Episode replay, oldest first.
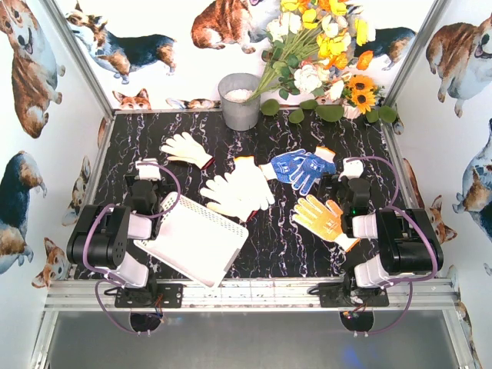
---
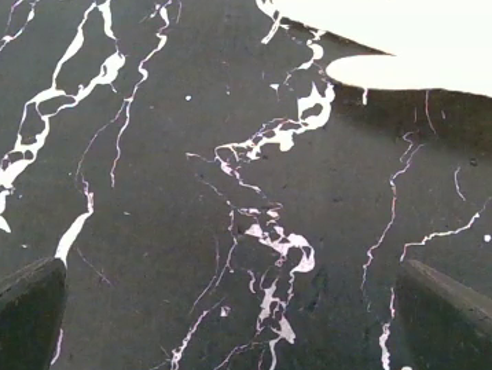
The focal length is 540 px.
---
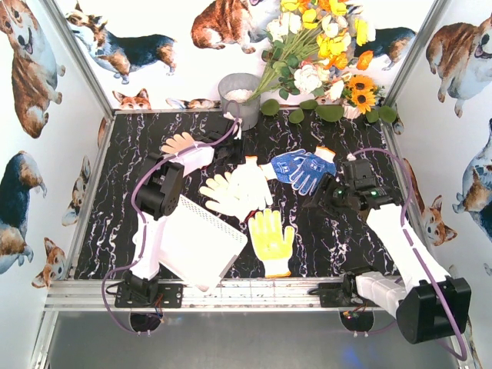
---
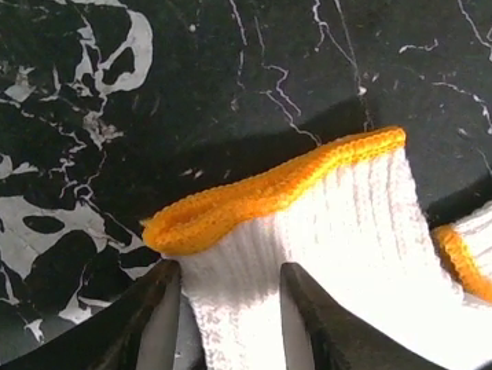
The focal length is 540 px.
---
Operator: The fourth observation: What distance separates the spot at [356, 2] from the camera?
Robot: 15.6 cm
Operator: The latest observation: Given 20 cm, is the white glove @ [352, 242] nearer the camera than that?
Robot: yes
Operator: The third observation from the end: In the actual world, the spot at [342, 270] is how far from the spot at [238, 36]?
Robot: 13.4 cm
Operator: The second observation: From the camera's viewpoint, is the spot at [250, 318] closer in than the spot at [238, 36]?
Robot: yes
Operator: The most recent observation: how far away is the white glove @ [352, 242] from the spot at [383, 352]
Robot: 7.2 cm
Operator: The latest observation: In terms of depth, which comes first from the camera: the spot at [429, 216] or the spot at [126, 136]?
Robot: the spot at [126, 136]
